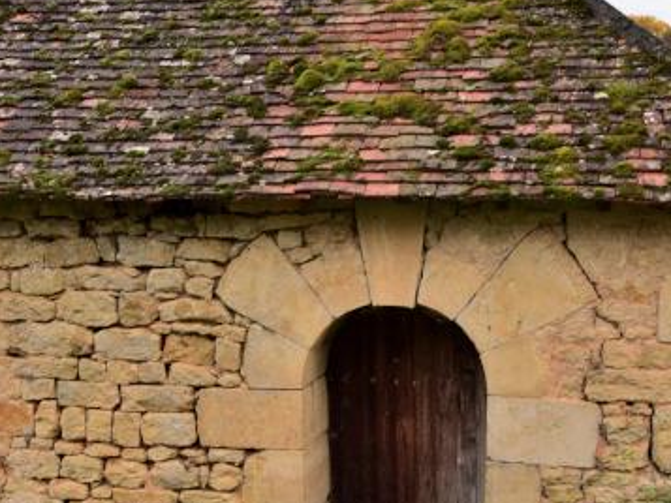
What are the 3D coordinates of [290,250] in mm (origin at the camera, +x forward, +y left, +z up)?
(6241, 256, 5)

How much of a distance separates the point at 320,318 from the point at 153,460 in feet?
4.31

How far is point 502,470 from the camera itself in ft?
19.9

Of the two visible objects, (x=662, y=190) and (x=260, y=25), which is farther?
(x=260, y=25)

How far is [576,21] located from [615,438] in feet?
8.02

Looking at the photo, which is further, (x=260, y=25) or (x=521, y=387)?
(x=260, y=25)

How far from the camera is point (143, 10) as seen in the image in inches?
291

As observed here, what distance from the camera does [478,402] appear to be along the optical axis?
6593 millimetres

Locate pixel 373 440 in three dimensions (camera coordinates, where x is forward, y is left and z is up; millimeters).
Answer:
(6760, -231, -1164)

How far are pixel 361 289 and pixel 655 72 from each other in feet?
6.60

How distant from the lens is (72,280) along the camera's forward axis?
647 centimetres

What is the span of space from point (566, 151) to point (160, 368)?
260 cm

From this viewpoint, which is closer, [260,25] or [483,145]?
[483,145]

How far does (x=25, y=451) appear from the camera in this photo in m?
6.51

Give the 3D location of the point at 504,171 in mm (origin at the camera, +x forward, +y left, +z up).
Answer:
(5739, -872, 411)

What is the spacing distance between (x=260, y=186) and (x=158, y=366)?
1.31 metres

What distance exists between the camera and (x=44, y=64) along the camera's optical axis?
7043 mm

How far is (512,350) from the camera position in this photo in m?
6.03

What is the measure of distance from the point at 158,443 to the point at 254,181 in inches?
66.3

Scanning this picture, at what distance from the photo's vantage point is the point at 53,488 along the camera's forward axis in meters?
6.48

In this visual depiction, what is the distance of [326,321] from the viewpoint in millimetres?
6203
